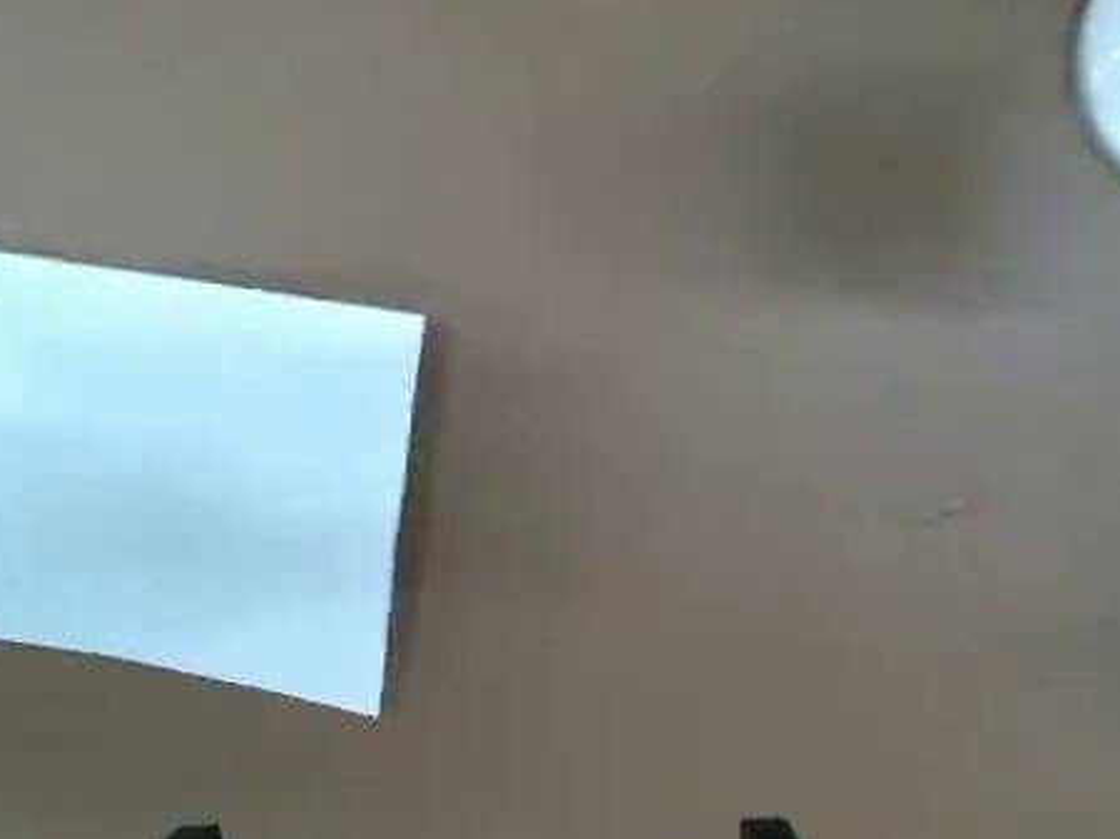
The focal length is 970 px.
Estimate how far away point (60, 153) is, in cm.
47.5
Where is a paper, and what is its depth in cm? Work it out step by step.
Position in the image: (138, 466)
Edges: (103, 652), (158, 278)
Size in the image = sqrt((158 - 103)^2 + (652 - 278)^2) = 378 px
Actual size: about 20.3 cm
Depth = focal length * actual size / size in the image = 970 * 20.3 / 378 = 52.1 cm
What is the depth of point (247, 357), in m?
0.483
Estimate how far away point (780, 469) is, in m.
0.471
